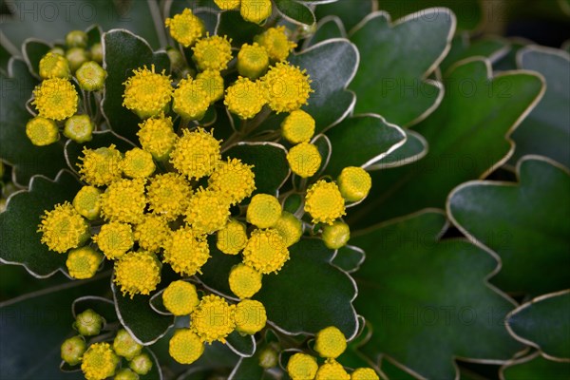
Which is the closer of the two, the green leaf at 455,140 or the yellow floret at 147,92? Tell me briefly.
The yellow floret is nearer the lens.
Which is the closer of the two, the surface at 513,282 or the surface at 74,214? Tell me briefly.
The surface at 74,214 is nearer the lens.
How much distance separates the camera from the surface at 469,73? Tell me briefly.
Close to 15.9cm.
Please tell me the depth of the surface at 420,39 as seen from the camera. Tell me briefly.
15.4cm, roughly.
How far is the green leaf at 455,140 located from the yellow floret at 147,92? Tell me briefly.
Close to 5.7cm.
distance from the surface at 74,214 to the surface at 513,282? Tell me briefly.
About 7.2cm apart.
